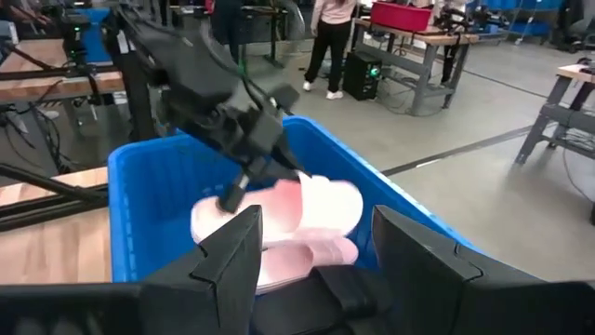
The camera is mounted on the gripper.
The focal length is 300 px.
Q: depth check: point column 318, row 103 vs point column 300, row 263, which is farther
A: point column 318, row 103
Q: Tell me whether point column 409, row 111 is closer to the camera than point column 476, row 139. Return a boolean.
A: false
Q: please estimate depth for point column 476, row 128
A: 3.2 meters
Q: What's the camera depth reading for point column 329, row 95?
A: 3.8 meters
Q: Please tell me the depth of point column 317, row 171 as seen from the camera.
A: 0.7 meters
Q: Taking depth into account, what's the distance between point column 329, row 95 and point column 317, row 171?
A: 3.2 meters
Q: Point column 476, row 139 is how far from point column 409, row 111?
A: 0.8 meters
